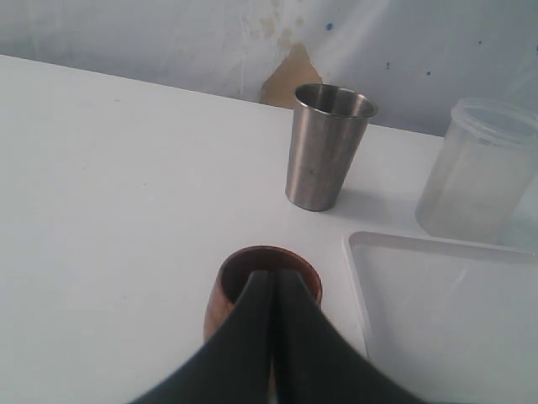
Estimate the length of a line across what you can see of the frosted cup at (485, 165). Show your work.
Actual size ≈ 16.0 cm
Edge pixels: (459, 238), (507, 105)
Size in the image = √((507 - 459)² + (238 - 105)²) = 141 px
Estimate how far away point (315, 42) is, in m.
0.74
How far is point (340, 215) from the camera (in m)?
0.48
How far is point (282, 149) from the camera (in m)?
0.60
